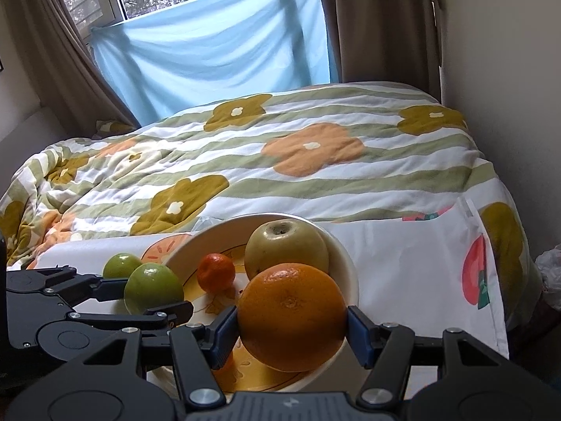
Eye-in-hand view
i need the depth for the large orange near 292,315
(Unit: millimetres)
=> I'd say 118 mm.
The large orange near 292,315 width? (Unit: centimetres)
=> Around 4.7 cm, I'd say.
